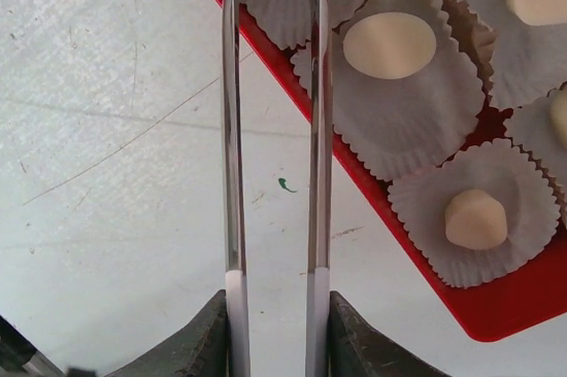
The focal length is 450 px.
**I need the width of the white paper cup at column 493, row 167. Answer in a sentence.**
The real-world width of the white paper cup at column 493, row 167 is close to 0.070 meters.

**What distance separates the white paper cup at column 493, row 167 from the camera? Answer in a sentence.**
The estimated depth of the white paper cup at column 493, row 167 from the camera is 0.216 meters.

